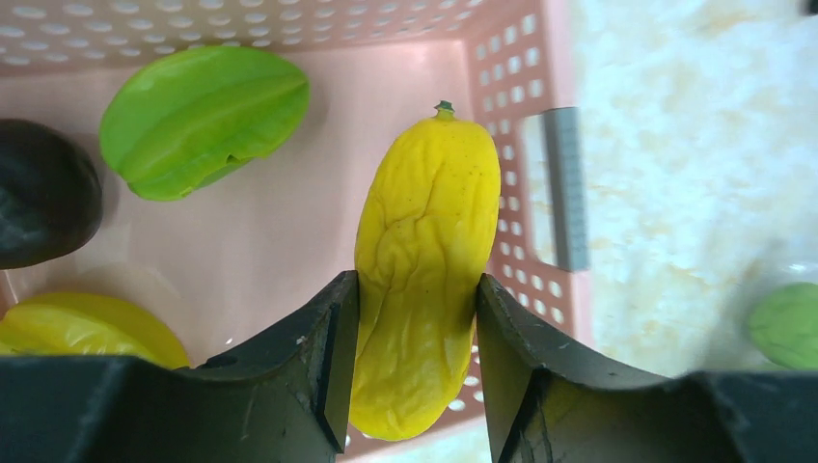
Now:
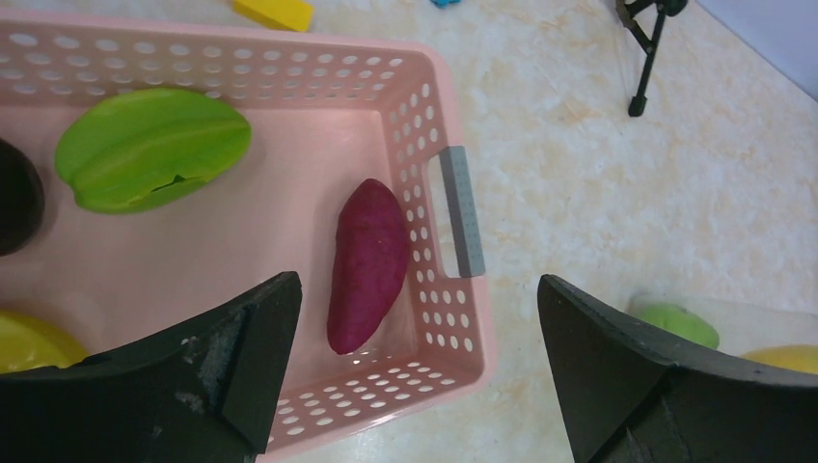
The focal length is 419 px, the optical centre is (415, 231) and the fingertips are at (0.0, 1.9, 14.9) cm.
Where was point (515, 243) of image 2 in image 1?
[619, 198]
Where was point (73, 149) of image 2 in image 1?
[116, 137]
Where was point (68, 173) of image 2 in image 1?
[116, 163]
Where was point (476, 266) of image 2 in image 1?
[578, 261]
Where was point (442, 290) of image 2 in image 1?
[531, 273]
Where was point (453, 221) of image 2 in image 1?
[555, 203]
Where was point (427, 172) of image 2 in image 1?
[523, 131]
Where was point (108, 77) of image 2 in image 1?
[139, 38]
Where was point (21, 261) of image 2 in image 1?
[93, 244]
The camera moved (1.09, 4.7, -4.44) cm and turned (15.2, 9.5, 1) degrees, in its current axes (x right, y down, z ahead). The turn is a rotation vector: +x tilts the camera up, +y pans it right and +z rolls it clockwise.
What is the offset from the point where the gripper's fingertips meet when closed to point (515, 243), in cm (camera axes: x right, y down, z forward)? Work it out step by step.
Match in image 1: (619, 198)
Lens distortion: small
With the camera's turn undone = (619, 198) rotated by (-15.2, -9.5, -1) degrees = (541, 306)
Parallax in y = 306 - 243 = 63 px
Pixels from centre = 306 - 231 = 75 px
Depth = (focal length * move down - pixels from centre * move ahead) / parallax = (419 * 4.7 - 75 * (-4.44)) / 63 = (1969.3 - (-333)) / 63 = 2302.3 / 63 = 36.5 cm
Right of the camera = (x - centre x) * depth / focal length = (515 - 415) * 36.5 / 419 = 8.7 cm
Down from the camera = (y - centre y) * depth / focal length = (243 - 231) * 36.5 / 419 = 1.0 cm
Offset = (right, down, depth) - fingertips = (8.7, 1.0, 36.5) - (0.0, 1.9, 14.9) = (8.7, -0.9, 21.6) cm
Would closing now pinch that exact spot? no
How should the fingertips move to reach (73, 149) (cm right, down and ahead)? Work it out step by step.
Match in image 1: (116, 137)
Lens distortion: small
With the camera's turn undone = (116, 137) rotated by (-15.2, -9.5, -1) degrees = (5, 251)
Parallax in y = 251 - 149 = 102 px
Pixels from centre = 251 - 231 = 20 px
Depth = (focal length * move down - pixels from centre * move ahead) / parallax = (419 * 4.7 - 20 * (-4.44)) / 102 = (1969.3 - (-88.8)) / 102 = 2058.1 / 102 = 20.2 cm
Right of the camera: about -16.8 cm
Down from the camera: about -4.0 cm
Offset = (right, down, depth) - fingertips = (-16.8, -4.0, 20.2) - (0.0, 1.9, 14.9) = (-16.8, -5.9, 5.3) cm
Would closing now pinch that exact spot? no
